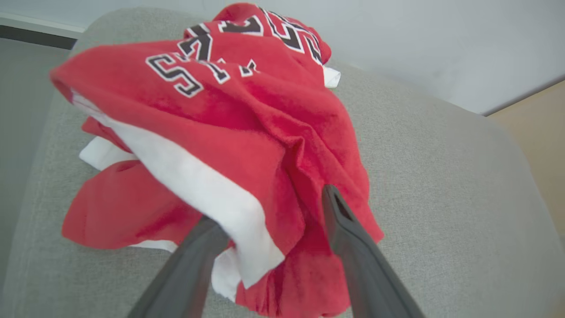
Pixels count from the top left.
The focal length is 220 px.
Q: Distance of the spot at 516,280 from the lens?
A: 259 mm
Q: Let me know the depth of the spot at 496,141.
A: 388 mm
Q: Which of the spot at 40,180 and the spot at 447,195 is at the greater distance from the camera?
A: the spot at 447,195
